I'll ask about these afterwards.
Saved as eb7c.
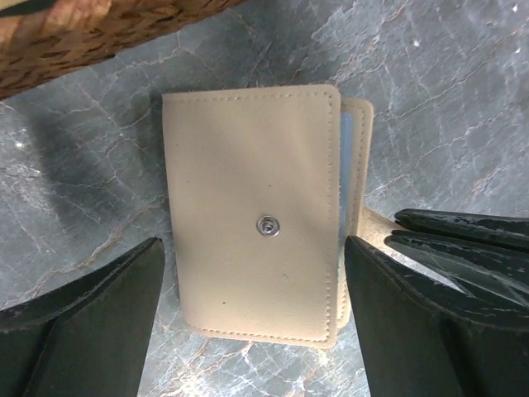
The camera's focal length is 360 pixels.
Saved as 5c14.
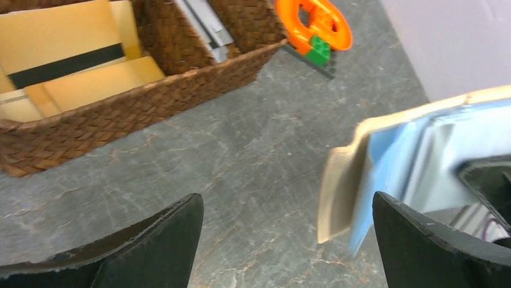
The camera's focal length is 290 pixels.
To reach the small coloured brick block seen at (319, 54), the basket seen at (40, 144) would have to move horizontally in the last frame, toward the right.
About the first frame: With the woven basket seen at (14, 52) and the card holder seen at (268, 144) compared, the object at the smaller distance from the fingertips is the card holder.
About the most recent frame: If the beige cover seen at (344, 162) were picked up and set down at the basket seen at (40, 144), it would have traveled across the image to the left.
